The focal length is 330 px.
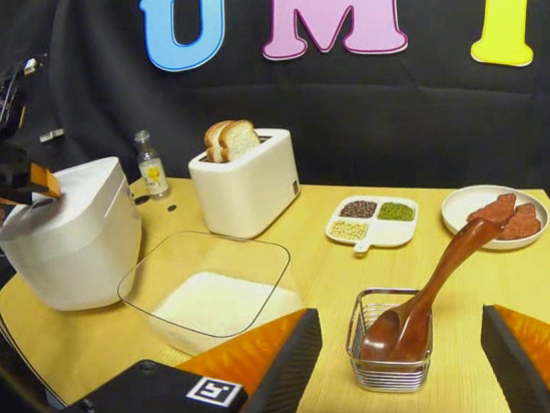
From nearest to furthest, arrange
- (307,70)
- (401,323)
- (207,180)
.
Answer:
(401,323), (207,180), (307,70)

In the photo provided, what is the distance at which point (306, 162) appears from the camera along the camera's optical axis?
0.833m

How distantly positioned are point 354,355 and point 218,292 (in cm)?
26.4

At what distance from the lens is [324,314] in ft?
1.310

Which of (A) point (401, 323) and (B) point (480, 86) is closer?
(A) point (401, 323)

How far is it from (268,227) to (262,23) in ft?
1.780

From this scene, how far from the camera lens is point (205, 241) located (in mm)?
480

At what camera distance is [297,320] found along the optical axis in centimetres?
13.8

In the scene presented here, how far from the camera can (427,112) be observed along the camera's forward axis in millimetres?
650

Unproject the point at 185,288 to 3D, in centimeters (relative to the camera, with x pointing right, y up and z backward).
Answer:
(-15.4, -14.8, -49.6)

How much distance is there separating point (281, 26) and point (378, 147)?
42.2cm

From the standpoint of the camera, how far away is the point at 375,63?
0.637 meters

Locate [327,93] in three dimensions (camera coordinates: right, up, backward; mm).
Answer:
(112, 303, -716)

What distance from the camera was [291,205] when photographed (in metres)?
0.696

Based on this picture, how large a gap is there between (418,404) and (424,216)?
0.404m

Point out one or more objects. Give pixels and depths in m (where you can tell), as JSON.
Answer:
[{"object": "small bottle", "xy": [150, 165], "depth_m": 0.791}, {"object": "wire chopstick holder", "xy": [389, 371]}, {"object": "wooden spoon", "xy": [448, 268], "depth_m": 0.258}]

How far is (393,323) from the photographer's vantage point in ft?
0.894
